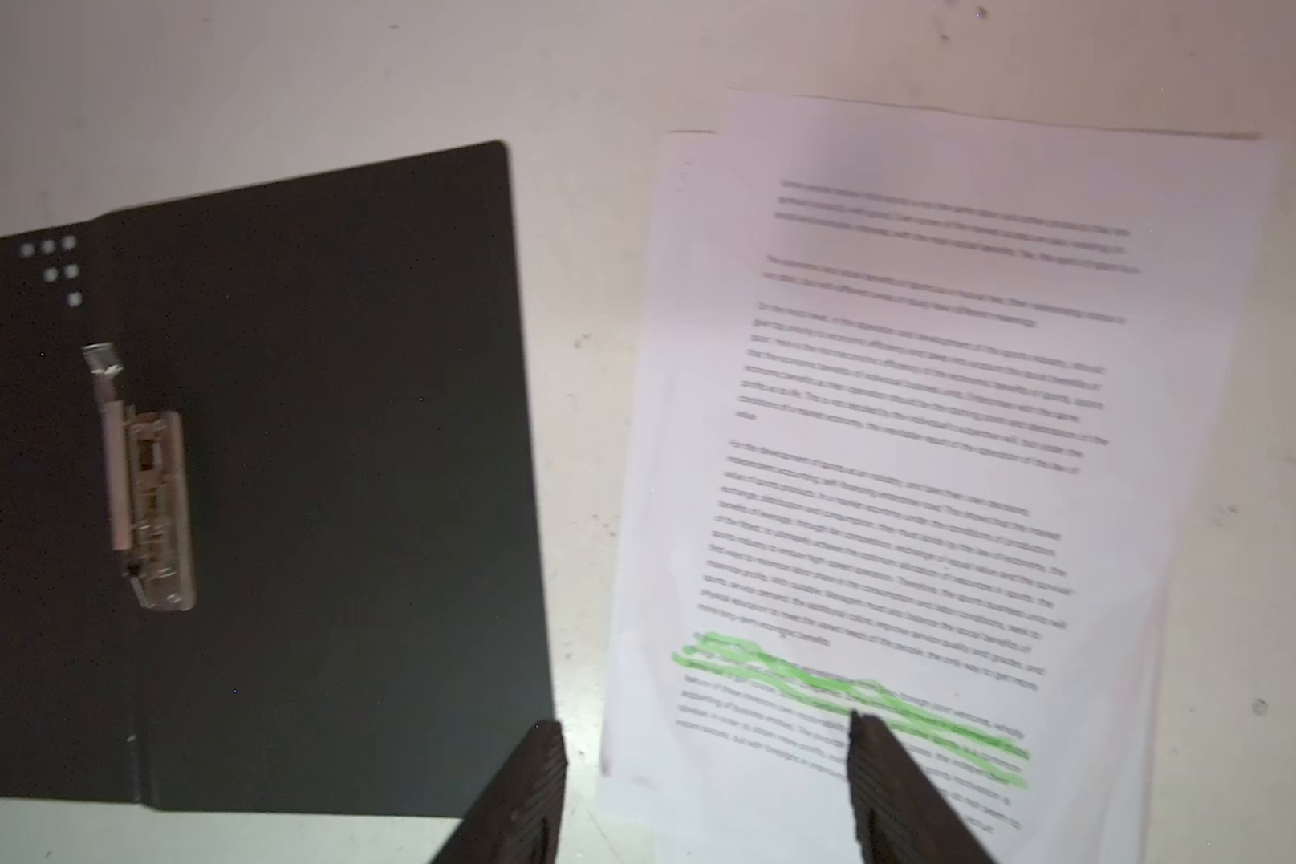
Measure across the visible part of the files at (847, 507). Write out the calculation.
True size ≈ 22.6 cm
Edge pixels: (626, 484), (1177, 542)
Size in pixels = √((1177 − 626)² + (542 − 484)²) = 554 px
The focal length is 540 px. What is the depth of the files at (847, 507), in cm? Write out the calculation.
Depth = focal length × true size ÷ size in pixels = 540 × 22.6 ÷ 554 = 22.0 cm
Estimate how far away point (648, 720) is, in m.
0.250
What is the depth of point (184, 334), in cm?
28.9
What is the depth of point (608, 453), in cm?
25.2
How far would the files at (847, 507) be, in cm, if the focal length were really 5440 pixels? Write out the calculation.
Depth = focal length × true size ÷ size in pixels = 5440 × 22.6 ÷ 554 = 221.9 cm
